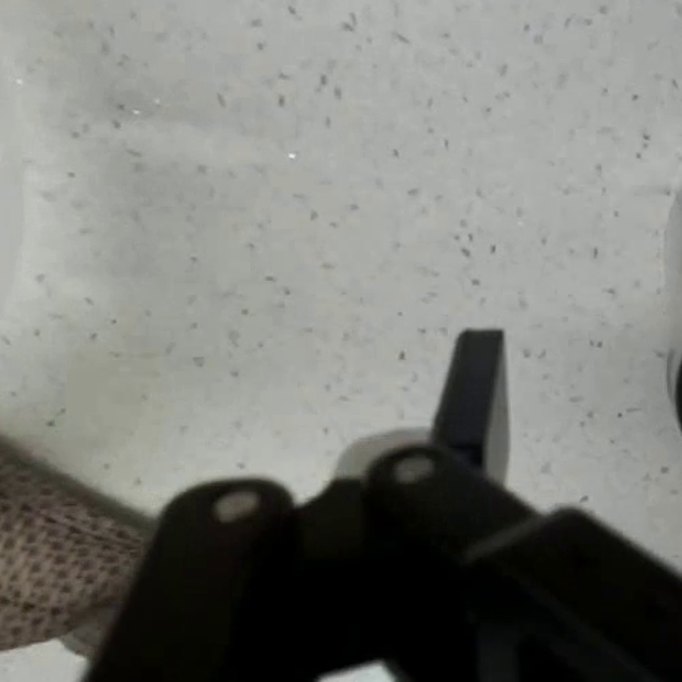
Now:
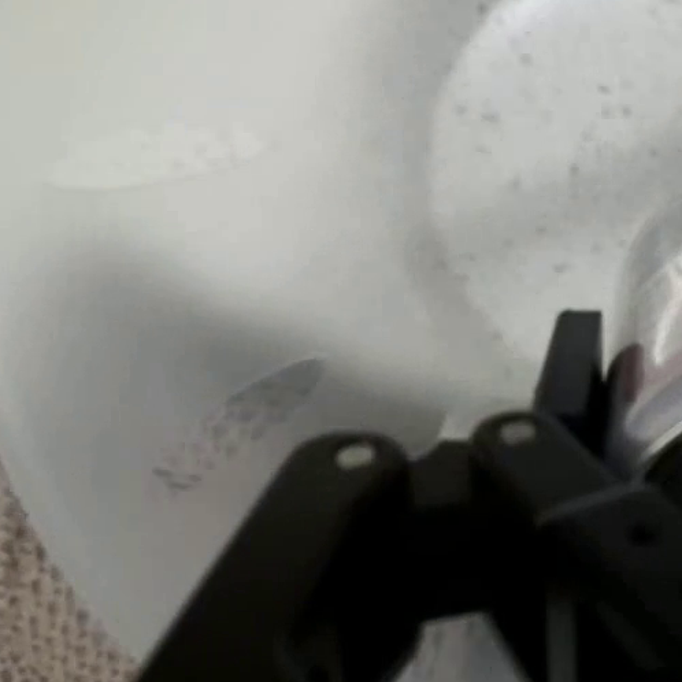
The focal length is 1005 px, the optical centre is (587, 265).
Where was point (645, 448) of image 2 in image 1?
moved
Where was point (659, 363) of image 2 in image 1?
moved
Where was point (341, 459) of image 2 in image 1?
on the gripper
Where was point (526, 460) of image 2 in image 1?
on the gripper
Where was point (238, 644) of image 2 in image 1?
on the gripper
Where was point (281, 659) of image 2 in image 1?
on the gripper
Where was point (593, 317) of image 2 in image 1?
on the gripper
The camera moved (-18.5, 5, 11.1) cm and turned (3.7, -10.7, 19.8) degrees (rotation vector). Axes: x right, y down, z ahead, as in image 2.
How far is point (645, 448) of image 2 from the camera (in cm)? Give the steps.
Same point in image 1: it moved, so can't triangulate
Depth ~ 12.1 cm
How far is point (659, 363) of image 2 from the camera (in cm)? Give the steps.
Same point in image 1: it moved, so can't triangulate
Depth ~ 13.3 cm
